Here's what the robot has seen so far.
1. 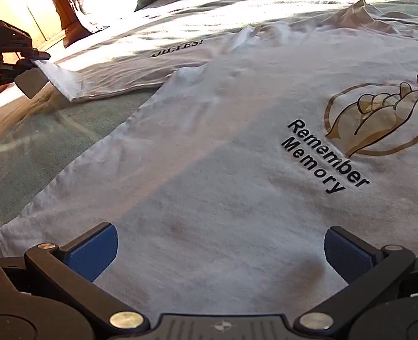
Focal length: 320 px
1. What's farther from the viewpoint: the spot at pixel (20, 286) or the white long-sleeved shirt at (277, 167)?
the white long-sleeved shirt at (277, 167)
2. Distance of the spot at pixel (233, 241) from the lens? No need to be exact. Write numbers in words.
seven inches
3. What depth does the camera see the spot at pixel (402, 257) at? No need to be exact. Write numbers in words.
three inches
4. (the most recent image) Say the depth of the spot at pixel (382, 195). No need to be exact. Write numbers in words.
six inches
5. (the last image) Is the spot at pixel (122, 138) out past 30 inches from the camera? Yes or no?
no
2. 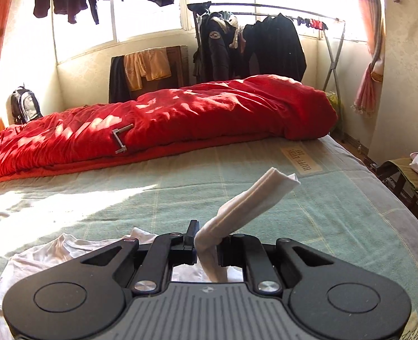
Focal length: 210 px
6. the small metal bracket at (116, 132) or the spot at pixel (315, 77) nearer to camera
the small metal bracket at (116, 132)
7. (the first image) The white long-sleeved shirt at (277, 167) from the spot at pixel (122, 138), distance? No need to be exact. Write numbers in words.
seven inches
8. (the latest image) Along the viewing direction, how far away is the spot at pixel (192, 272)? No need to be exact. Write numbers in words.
eleven inches
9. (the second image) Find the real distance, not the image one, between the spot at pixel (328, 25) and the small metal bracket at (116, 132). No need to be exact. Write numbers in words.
ninety-two inches
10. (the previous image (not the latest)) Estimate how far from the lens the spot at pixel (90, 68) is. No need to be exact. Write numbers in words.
twenty-three inches
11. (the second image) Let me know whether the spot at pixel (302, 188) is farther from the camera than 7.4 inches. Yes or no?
yes
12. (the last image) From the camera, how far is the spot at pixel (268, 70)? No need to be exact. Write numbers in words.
sixty-two inches
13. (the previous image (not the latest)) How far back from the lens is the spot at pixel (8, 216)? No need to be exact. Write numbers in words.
twelve inches
